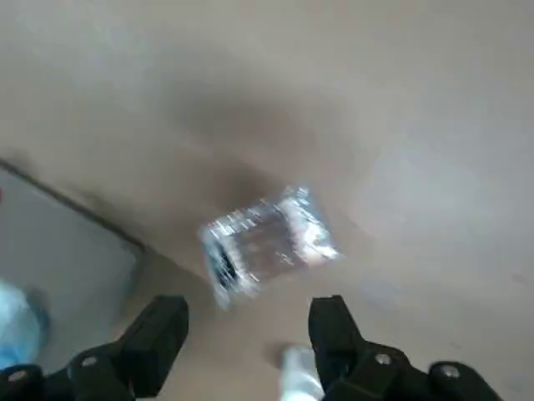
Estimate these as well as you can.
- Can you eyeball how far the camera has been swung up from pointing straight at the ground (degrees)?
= 13
